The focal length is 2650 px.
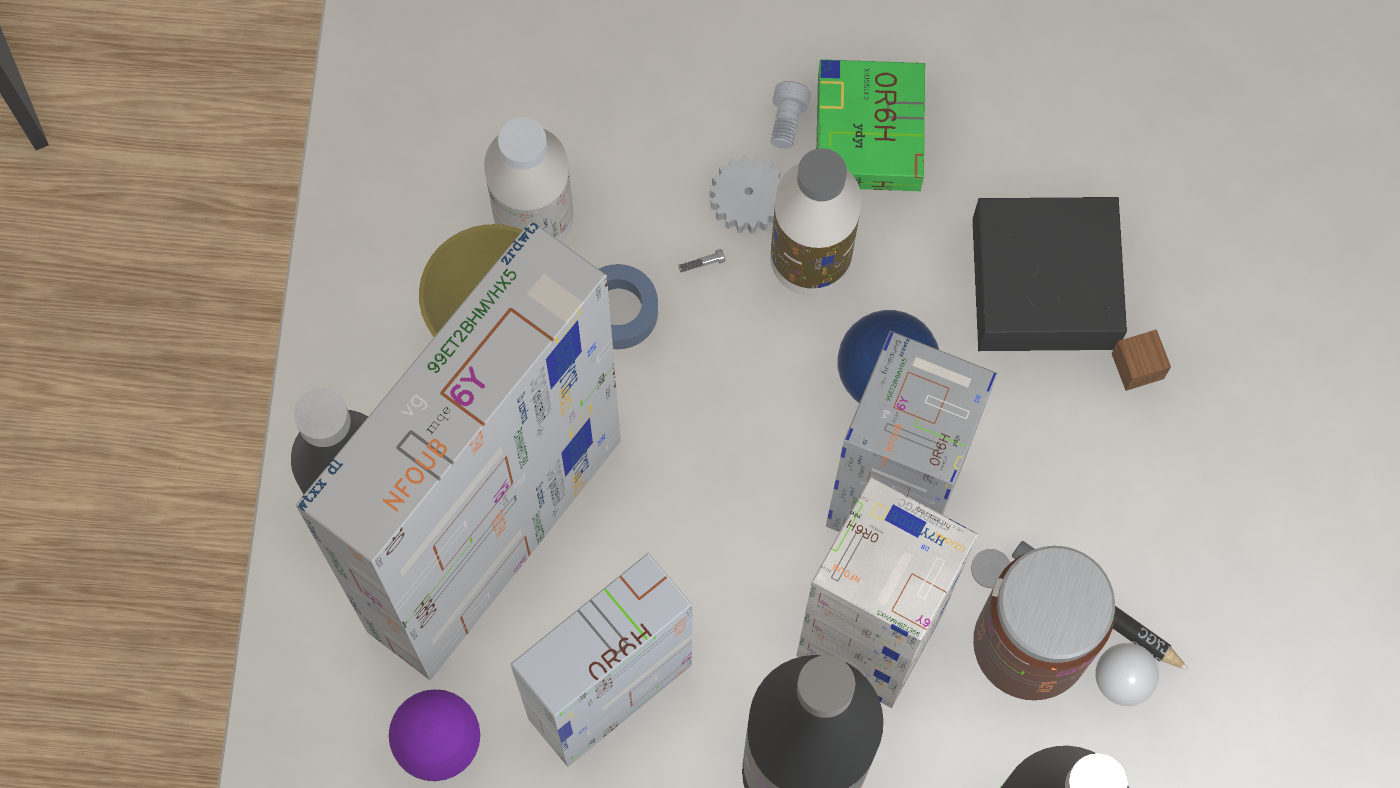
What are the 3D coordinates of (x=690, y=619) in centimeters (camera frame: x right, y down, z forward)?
(-0.6, 13.2, 155.2)

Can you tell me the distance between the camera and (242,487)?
2546mm

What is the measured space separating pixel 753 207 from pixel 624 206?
8.7 centimetres

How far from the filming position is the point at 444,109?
1.803 metres

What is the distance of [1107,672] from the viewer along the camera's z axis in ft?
5.444

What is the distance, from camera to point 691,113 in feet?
5.916

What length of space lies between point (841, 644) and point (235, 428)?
111.2 cm

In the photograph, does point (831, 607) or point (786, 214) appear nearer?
point (831, 607)

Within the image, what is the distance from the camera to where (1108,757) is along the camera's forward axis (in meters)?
1.375

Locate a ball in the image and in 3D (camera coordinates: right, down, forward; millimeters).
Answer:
[1127,674], at (266, 175, 1653)

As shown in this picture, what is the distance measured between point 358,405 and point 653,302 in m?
0.205

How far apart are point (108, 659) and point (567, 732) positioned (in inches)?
41.15

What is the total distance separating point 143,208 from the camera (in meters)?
2.628

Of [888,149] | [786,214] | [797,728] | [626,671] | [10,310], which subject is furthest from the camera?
[10,310]

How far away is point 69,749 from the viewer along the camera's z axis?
247.2cm

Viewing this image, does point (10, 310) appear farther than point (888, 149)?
Yes

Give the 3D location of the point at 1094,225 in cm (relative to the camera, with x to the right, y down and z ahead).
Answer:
(25.8, -11.0, 173.8)

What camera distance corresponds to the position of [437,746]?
1.623 m

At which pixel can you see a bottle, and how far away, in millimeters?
[815,223], 1651 millimeters
